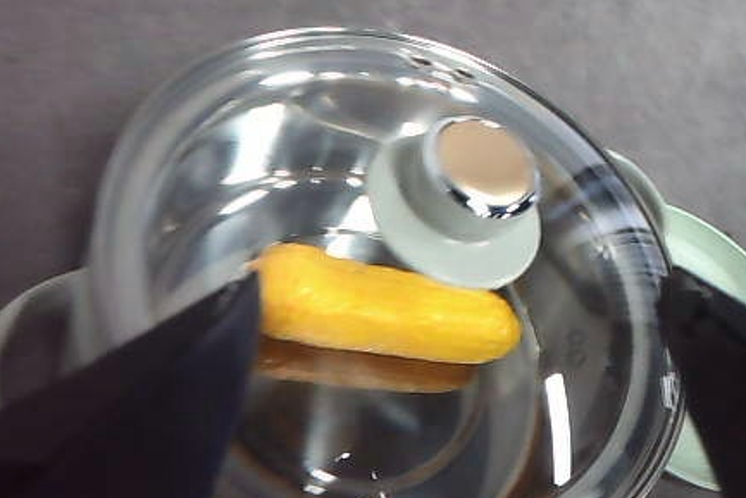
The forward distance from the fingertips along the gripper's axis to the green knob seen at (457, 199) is 12.3 cm.
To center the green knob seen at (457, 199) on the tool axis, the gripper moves 0.2 cm left and 4.0 cm down.
